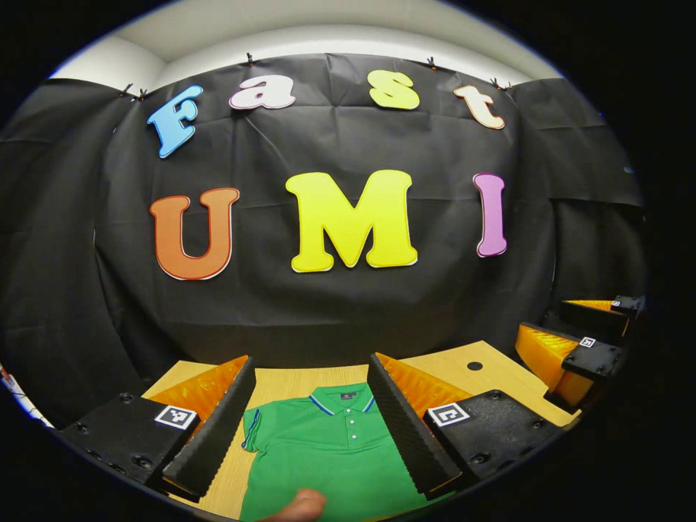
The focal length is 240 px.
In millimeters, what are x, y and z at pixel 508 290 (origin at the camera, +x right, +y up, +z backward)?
(553, -107, -646)

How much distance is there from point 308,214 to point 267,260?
17.5cm

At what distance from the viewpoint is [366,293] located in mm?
611

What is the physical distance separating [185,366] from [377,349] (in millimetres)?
615

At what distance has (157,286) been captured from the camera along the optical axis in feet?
1.72

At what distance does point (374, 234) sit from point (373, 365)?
0.50 meters

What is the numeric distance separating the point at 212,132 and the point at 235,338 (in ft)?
2.43

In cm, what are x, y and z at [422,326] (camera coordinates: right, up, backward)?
(23.2, -22.3, -65.8)

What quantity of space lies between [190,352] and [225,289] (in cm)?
29.3

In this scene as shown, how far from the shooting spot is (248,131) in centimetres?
55.8

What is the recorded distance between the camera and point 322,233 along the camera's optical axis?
23.38 inches

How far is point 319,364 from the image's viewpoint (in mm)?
630

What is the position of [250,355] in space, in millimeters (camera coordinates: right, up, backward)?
(-283, -324, -595)

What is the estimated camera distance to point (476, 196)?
0.62 m

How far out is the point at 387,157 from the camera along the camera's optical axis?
605 millimetres

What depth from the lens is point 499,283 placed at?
0.64m

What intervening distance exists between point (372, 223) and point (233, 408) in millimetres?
567

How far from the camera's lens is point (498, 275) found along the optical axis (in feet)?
2.09
